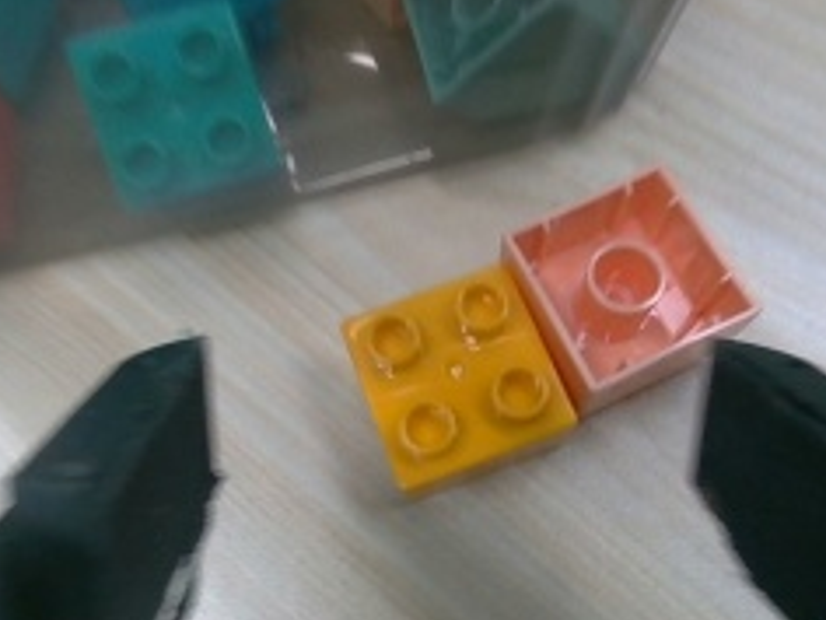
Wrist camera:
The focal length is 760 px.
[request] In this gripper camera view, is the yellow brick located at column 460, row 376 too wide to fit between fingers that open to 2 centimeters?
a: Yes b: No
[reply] a
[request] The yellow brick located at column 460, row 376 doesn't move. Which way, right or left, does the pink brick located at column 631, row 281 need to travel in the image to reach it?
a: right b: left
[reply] b
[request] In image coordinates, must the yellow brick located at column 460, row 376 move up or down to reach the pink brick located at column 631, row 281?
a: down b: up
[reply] b
